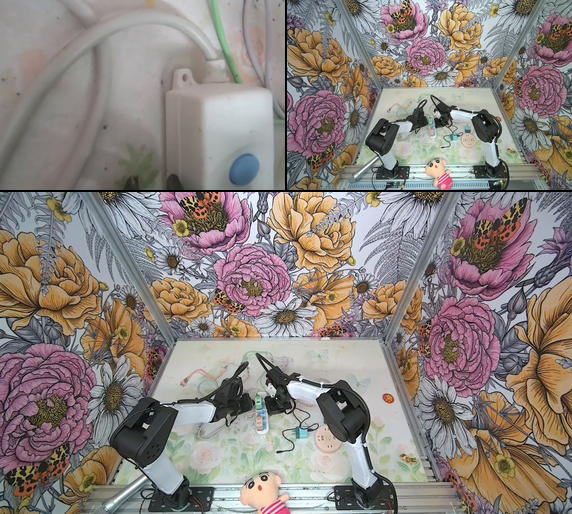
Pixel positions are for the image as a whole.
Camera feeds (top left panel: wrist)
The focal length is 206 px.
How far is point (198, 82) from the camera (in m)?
0.119
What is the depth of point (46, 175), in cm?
7.5
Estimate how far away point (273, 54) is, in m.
0.159
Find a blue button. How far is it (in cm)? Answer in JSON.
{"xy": [243, 169], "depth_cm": 9.1}
